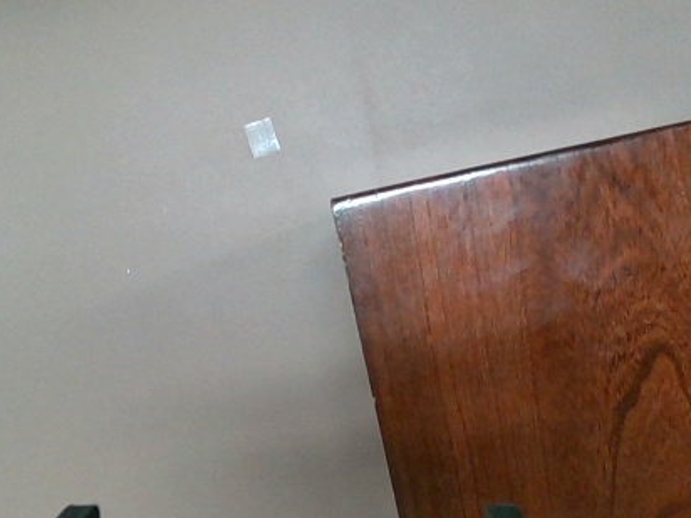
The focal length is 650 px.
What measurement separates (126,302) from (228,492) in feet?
0.633

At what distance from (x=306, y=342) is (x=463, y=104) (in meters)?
0.244

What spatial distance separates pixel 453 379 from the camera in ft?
1.159

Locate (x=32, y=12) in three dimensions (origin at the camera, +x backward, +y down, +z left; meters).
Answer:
(-0.561, -0.214, 0.271)

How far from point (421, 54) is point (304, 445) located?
35.2cm

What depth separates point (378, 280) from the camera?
35.2 centimetres

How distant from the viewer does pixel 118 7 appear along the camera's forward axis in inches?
21.96

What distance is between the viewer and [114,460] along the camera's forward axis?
0.579 metres

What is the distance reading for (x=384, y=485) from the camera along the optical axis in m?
0.570

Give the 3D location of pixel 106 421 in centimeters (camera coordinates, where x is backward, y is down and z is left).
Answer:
(-57.8, 14.7, 21.6)

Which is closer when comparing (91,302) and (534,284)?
(534,284)

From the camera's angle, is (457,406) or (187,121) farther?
(187,121)

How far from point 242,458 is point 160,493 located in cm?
8.3

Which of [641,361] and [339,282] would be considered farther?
[339,282]

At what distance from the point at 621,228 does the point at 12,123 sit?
50.2 centimetres

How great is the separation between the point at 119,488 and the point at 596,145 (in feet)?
1.610

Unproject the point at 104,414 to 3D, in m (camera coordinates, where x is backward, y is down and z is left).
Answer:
(-0.577, 0.141, 0.217)

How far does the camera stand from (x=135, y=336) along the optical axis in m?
0.572

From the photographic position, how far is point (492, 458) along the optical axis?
35.4cm

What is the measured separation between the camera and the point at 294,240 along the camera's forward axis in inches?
22.15

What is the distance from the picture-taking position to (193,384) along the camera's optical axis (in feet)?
1.879
